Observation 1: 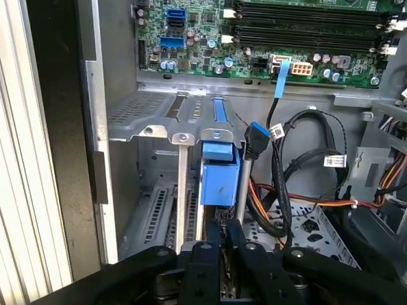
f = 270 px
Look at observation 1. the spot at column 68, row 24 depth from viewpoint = 11 centimeters
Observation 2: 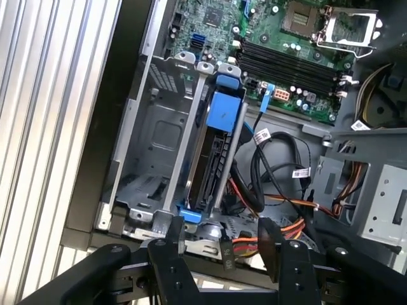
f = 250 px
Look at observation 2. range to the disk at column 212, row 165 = 20 centimeters
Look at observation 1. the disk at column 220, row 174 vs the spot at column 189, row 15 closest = the disk at column 220, row 174
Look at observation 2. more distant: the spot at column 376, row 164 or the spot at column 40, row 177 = the spot at column 40, row 177
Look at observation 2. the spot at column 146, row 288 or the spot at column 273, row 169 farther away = the spot at column 273, row 169
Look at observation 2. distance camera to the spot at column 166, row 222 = 20 centimeters
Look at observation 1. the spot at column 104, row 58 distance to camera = 13 centimeters
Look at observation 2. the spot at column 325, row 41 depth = 32 centimeters
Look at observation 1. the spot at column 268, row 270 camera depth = 9 centimeters
